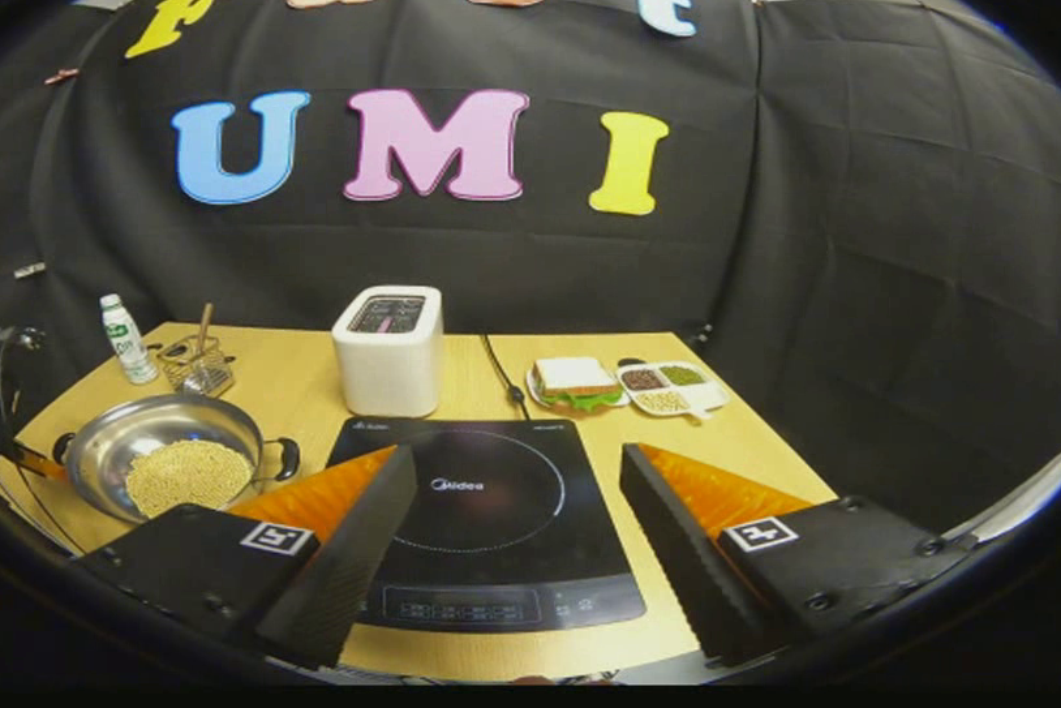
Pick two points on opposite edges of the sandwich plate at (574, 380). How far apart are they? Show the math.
Real size ≈ 12.2 cm
Edge pixels: (531, 385), (621, 385)
Size in the image = 621 - 531 = 90 px
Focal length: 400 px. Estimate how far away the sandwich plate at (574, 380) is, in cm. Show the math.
Distance from the camera = focal length * real size / size in the image = 400 * 12.2 / 90 = 54.2 cm
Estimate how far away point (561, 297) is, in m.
0.855
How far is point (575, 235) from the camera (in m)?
0.790
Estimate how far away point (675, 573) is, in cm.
7.8
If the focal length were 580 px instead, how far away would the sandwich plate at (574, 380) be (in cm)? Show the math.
Distance from the camera = focal length * real size / size in the image = 580 * 12.2 / 90 = 78.6 cm
